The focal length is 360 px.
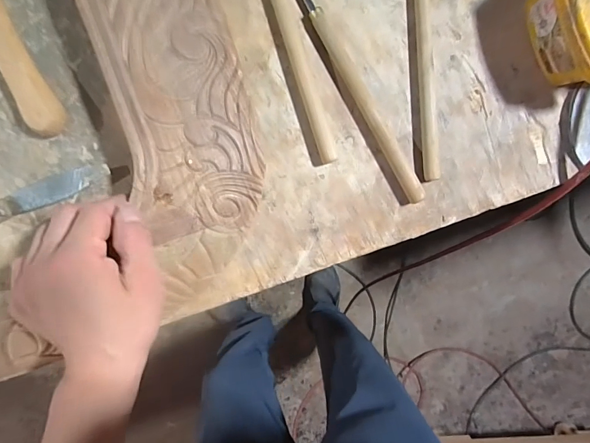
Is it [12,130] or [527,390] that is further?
[527,390]

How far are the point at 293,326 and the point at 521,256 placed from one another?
927mm

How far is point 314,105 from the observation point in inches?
12.33

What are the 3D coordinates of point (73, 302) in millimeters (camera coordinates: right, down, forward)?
(-143, 52, 250)

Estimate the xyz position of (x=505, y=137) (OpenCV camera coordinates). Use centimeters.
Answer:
(20.8, -8.3, 33.8)

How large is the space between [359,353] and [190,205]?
1.773 ft

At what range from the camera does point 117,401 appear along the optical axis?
25.4 cm

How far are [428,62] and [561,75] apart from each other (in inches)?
4.97

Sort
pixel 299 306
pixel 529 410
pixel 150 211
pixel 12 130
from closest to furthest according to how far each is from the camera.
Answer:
pixel 150 211 < pixel 12 130 < pixel 299 306 < pixel 529 410

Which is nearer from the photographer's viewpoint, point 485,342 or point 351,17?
point 351,17

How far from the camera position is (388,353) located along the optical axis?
50.25 inches

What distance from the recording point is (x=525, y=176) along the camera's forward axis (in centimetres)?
34.3

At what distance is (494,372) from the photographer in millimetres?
1339

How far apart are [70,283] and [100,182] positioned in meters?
0.109

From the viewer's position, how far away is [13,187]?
329 millimetres

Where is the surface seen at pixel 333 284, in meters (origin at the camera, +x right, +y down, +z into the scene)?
(0.132, 0.208, 1.196)

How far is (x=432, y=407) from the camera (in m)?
1.308

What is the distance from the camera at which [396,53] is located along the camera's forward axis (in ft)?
1.073

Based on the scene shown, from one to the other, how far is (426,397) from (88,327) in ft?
4.473

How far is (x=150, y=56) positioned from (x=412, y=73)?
0.223 meters

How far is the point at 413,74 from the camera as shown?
327 mm

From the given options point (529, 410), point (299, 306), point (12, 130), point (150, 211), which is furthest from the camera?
point (529, 410)

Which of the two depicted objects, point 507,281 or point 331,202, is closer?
point 331,202
